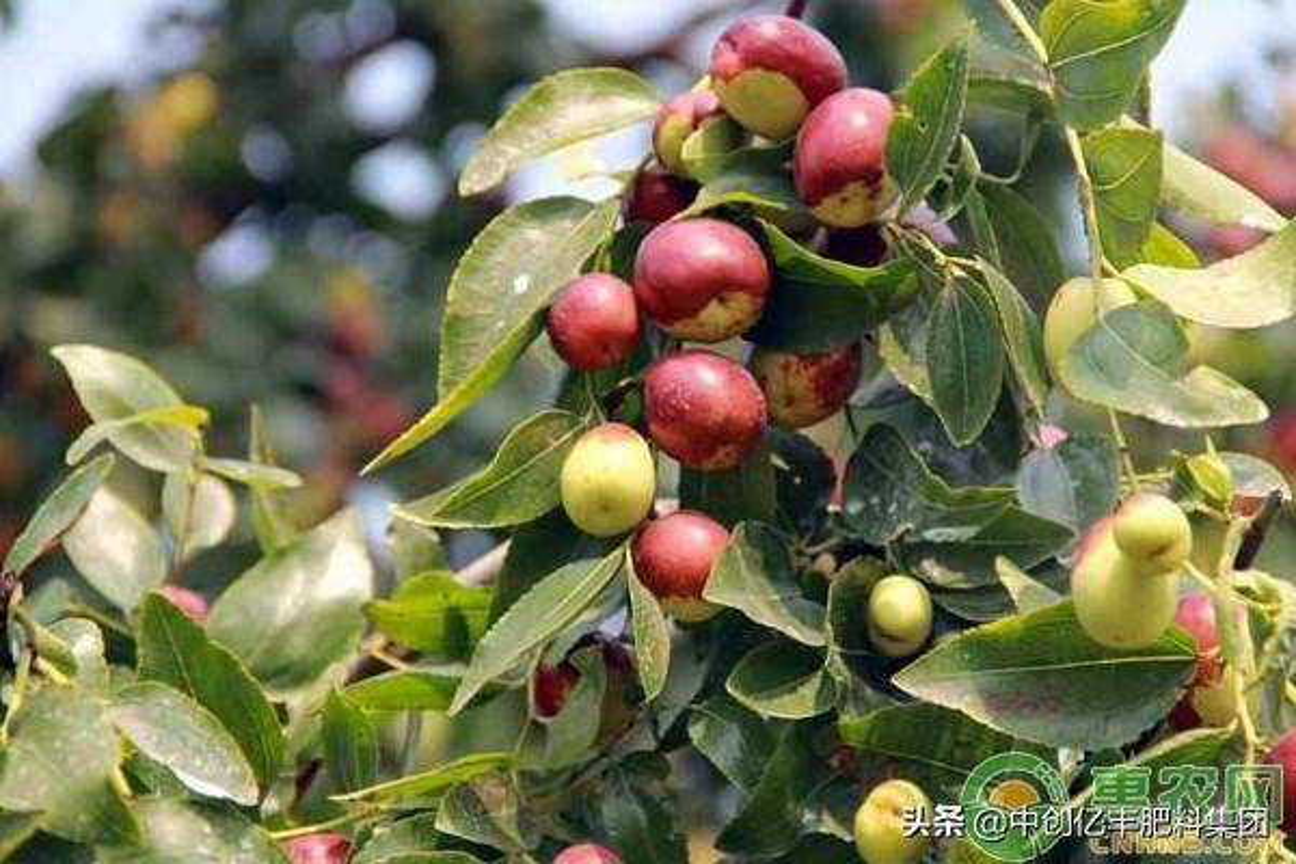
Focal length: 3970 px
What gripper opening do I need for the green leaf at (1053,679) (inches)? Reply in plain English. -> Maybe 1.1 inches.
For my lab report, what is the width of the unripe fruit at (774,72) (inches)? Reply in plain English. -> Roughly 1.0 inches.
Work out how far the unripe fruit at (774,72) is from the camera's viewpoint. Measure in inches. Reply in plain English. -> Roughly 33.1 inches from the viewpoint.
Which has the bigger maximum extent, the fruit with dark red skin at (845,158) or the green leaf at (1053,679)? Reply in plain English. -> The bigger one is the green leaf.
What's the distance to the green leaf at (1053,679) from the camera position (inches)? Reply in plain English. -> Its depth is about 30.3 inches.
